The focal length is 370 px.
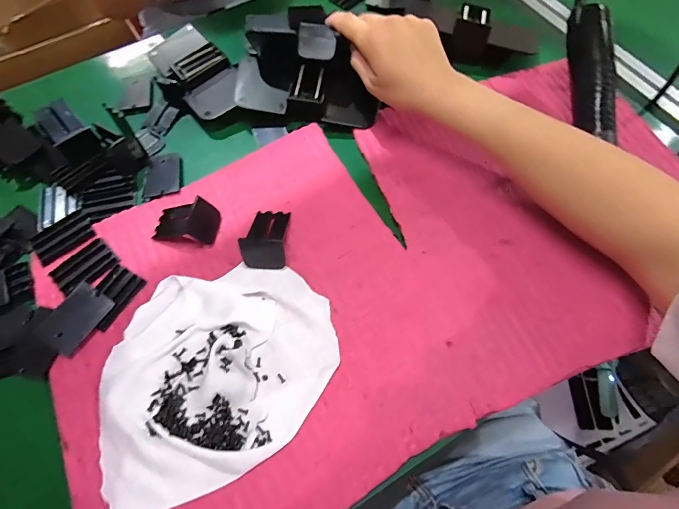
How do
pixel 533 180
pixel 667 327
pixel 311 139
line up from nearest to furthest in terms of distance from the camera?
pixel 667 327
pixel 533 180
pixel 311 139

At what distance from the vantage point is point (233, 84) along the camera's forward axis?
42.4 centimetres

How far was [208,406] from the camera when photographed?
0.293 m

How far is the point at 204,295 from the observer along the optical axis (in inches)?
12.79

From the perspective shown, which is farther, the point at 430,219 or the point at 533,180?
the point at 430,219

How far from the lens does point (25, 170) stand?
0.396 metres

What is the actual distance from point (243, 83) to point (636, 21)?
4.776ft

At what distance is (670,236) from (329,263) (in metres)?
0.257

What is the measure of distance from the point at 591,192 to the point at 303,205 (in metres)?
0.245

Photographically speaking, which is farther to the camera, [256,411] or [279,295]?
[279,295]

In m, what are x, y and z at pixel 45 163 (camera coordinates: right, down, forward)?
(-0.306, -0.095, 0.391)

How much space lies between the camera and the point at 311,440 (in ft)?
0.930

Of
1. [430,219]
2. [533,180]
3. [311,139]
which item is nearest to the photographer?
[533,180]

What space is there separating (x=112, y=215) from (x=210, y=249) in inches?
4.38

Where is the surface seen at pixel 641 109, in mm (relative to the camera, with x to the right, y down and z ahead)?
(341, -164, 423)

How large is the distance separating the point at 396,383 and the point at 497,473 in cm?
24.2

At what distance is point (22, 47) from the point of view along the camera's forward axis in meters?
1.030

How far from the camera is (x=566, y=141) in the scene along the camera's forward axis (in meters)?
0.288

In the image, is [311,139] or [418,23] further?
[311,139]

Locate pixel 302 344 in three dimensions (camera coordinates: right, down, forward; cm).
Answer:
(-3.1, 7.5, 31.2)

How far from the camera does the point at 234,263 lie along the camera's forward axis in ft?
1.135

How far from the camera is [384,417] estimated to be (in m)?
0.289

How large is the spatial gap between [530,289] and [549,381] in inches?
3.05
